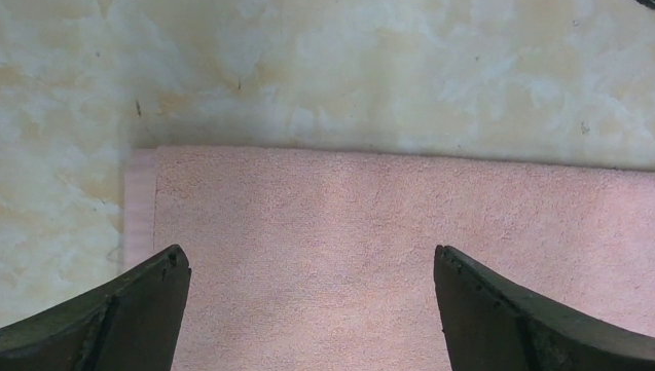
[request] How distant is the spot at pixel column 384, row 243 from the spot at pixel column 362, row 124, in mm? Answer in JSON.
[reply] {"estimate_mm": 72}
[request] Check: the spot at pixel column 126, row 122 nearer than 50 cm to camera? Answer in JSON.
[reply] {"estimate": true}
